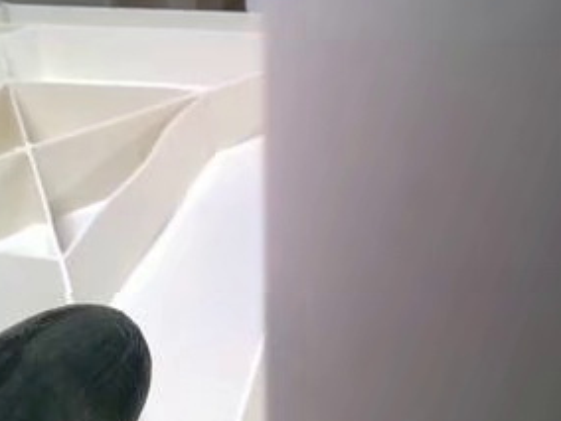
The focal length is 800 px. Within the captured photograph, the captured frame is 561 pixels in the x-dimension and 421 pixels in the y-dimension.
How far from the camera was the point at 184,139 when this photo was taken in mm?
360

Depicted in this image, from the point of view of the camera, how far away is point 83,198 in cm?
33.2

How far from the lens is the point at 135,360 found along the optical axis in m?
0.084

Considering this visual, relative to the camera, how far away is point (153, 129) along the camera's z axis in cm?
36.7

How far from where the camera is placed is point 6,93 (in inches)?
16.93

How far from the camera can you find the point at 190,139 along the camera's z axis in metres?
0.366

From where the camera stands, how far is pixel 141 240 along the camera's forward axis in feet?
0.997
